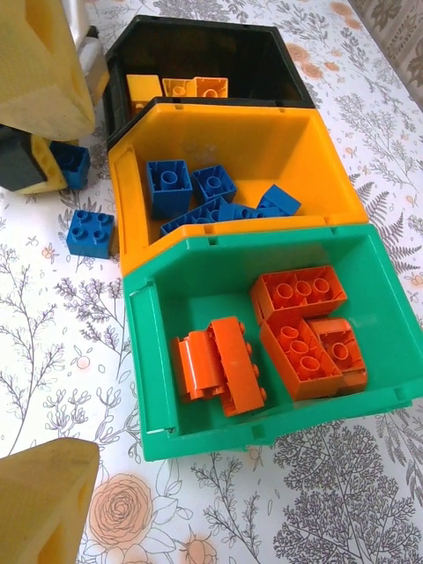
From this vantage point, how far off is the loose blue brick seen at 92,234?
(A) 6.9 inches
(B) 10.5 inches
B
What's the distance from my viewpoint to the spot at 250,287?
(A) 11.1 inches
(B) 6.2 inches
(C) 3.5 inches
A
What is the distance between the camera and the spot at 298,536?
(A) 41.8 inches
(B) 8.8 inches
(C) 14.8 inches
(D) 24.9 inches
B
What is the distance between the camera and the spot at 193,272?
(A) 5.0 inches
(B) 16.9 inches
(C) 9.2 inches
C
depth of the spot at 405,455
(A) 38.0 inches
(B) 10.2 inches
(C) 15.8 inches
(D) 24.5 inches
B
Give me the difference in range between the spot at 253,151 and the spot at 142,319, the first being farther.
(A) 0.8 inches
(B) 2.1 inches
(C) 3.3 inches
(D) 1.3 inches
C
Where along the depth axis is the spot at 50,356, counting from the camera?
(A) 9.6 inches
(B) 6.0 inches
A
